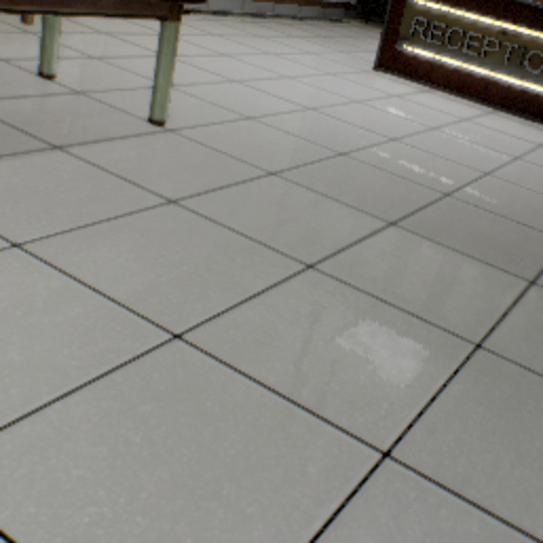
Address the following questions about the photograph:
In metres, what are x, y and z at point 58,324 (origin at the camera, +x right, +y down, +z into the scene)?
(-0.41, 0.09, 1.47)

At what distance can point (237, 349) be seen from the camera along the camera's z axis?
147 cm

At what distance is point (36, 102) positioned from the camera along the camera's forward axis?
2.72 meters

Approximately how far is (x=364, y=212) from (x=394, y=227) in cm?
13

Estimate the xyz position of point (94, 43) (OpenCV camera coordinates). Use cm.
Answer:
(-95, -128, 385)

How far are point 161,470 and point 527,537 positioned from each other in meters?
0.60

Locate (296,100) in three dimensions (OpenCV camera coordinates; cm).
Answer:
(15, -93, 357)

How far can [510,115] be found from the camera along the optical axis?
4412 millimetres

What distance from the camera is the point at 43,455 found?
1.16 metres

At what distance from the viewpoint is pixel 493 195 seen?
2713mm

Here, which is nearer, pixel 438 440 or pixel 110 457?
pixel 110 457

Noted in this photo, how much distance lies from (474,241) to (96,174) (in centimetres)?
123

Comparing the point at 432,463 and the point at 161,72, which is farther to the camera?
the point at 161,72

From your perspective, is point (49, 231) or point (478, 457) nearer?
point (478, 457)

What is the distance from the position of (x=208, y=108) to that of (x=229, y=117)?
123 millimetres

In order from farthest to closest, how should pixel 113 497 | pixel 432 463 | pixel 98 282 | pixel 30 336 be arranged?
pixel 98 282, pixel 30 336, pixel 432 463, pixel 113 497

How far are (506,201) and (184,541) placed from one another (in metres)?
2.06

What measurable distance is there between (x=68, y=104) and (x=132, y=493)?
2010 mm

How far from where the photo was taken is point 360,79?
4.49 m

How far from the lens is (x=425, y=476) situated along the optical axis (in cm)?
121

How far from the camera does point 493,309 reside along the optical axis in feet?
5.92

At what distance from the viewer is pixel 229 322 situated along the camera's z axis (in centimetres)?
156

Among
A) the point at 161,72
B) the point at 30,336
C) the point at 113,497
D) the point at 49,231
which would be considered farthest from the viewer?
the point at 161,72
